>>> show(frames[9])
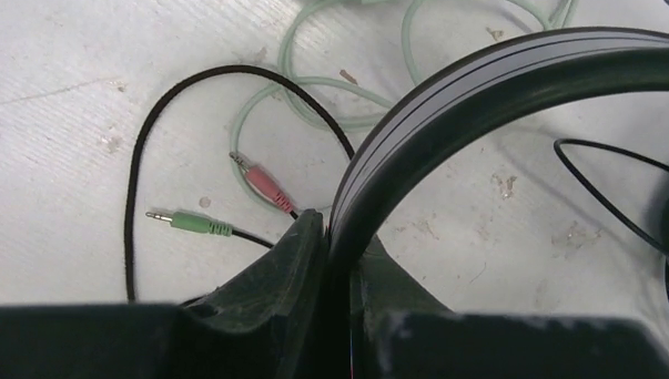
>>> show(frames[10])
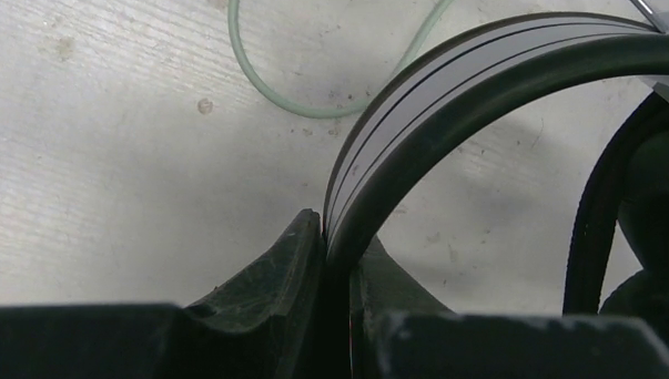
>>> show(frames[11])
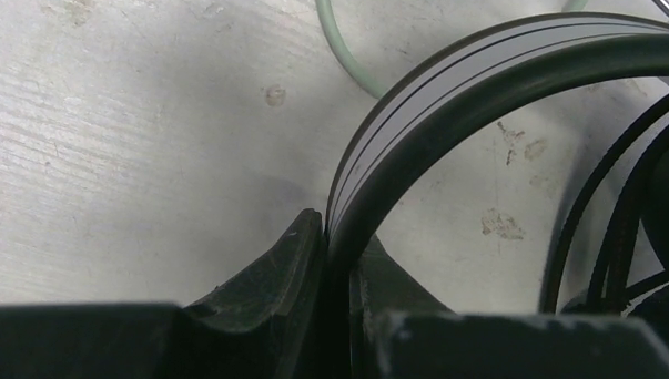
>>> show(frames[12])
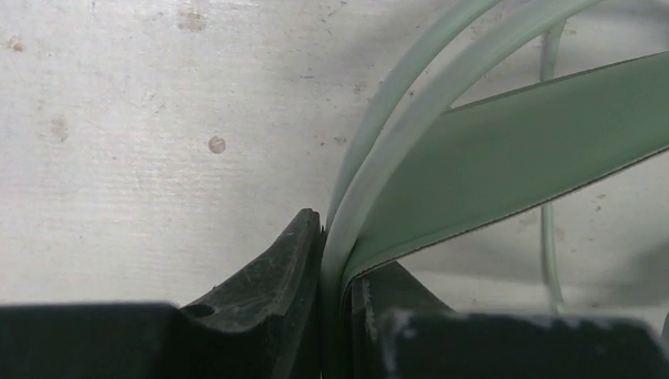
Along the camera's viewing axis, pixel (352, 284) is four inches out.
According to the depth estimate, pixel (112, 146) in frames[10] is eight inches from the camera.
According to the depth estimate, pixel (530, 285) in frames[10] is eleven inches from the camera.
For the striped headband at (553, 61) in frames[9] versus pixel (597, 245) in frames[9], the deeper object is pixel (597, 245) in frames[9].
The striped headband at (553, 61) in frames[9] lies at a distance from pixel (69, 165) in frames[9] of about ten inches.
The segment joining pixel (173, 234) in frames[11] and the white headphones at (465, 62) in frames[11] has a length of four inches.
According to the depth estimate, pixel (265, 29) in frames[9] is ten inches from the camera.
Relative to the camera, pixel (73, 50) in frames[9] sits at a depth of ten inches.
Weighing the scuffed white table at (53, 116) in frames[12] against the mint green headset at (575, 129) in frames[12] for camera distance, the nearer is the mint green headset.
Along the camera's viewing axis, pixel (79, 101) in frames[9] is ten inches out.
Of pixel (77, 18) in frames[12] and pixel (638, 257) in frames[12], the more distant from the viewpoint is pixel (638, 257) in frames[12].
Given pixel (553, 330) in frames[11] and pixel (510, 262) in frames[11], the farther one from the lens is pixel (510, 262) in frames[11].
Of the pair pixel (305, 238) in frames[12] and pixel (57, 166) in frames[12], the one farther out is pixel (57, 166) in frames[12].
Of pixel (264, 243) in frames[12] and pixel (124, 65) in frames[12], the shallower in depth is pixel (124, 65) in frames[12].
